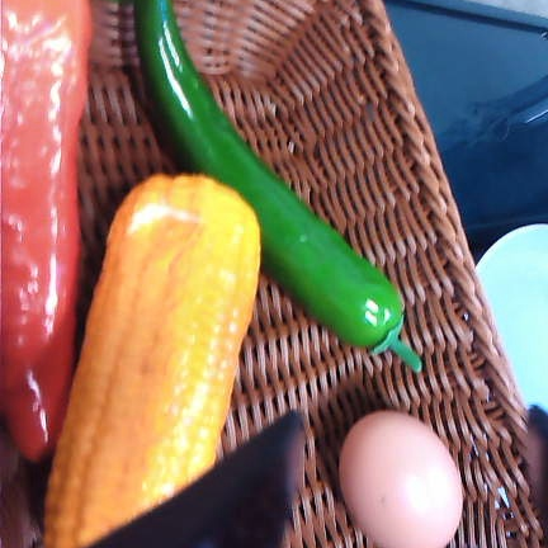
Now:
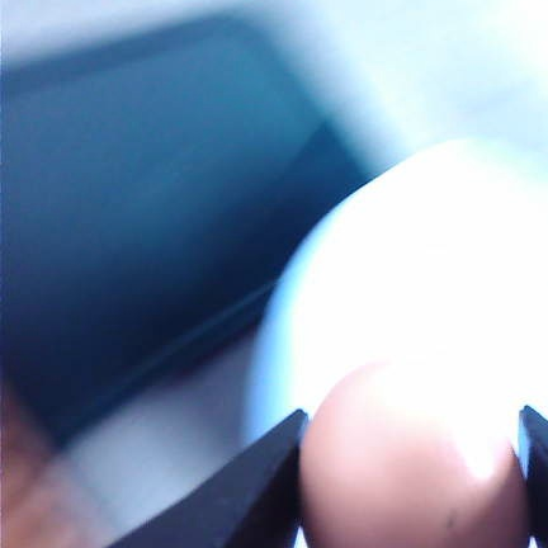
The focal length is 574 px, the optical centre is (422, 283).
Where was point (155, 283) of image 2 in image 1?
[473, 181]
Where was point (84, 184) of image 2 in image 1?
[449, 96]
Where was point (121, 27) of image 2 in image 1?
[484, 3]
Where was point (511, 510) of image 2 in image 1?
on the gripper
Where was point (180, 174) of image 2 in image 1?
[498, 117]
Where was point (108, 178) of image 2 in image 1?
[461, 99]
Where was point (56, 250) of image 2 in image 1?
hidden
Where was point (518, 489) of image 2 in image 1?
on the gripper
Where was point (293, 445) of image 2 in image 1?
on the gripper
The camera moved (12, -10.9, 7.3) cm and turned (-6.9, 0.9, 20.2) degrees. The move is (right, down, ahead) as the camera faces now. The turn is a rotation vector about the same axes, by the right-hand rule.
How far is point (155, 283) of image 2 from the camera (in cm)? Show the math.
In image 1: (473, 181)
Lens distortion: small
With the camera's turn undone = (473, 181) rotated by (6.9, -0.9, -20.2) degrees = (414, 99)
Parallax in x = 414 - 155 = 259 px
Pixels from centre = 414 - 422 = -8 px
Depth = (focal length * move right - pixels from centre * move ahead) / parallax = (574 * 12 - (-8) * 7.3) / 259 = (6888 - (-58.4)) / 259 = 6946.4 / 259 = 26.8 cm
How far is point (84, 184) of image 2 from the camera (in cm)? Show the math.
In image 1: (449, 96)
Lens distortion: small
With the camera's turn undone = (449, 96) rotated by (6.9, -0.9, -20.2) degrees = (359, 21)
Parallax in x = 359 - 84 = 275 px
Pixels from centre = 359 - 422 = -63 px
Depth = (focal length * move right - pixels from centre * move ahead) / parallax = (574 * 12 - (-63) * 7.3) / 275 = (6888 - (-459.9)) / 275 = 7347.9 / 275 = 26.7 cm
